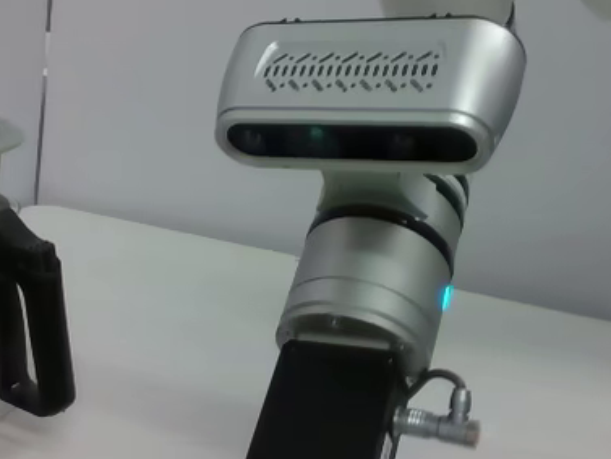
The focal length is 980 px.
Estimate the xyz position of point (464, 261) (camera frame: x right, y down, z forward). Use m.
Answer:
(0.137, 0.028, 0.861)

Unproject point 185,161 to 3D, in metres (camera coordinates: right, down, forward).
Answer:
(-0.108, -0.061, 0.880)

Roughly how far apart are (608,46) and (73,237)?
1.516 feet

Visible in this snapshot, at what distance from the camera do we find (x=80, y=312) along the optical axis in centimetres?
68.1

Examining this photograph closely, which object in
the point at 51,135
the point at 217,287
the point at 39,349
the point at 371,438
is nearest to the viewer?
the point at 371,438

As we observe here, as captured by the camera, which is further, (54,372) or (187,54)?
(187,54)

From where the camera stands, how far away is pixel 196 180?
0.884 meters

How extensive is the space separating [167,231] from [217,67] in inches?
6.05

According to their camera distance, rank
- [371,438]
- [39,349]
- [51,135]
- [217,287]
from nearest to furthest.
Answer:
[371,438]
[39,349]
[217,287]
[51,135]

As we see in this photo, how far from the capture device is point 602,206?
828 millimetres

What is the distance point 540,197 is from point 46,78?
0.443 meters

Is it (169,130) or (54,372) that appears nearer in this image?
(54,372)

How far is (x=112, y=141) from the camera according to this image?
0.884 meters

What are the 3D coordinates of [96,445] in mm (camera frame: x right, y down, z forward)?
(-110, 113, 517)

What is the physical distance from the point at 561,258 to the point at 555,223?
3.1 centimetres

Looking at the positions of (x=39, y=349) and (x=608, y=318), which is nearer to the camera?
(x=39, y=349)

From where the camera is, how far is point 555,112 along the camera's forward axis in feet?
2.672

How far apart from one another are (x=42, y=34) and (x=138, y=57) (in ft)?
0.289

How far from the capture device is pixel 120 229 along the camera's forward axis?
2.846ft

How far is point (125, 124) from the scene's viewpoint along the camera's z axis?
877 millimetres

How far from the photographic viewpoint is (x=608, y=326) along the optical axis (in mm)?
821

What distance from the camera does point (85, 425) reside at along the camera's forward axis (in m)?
0.534

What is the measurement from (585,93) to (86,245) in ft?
1.395
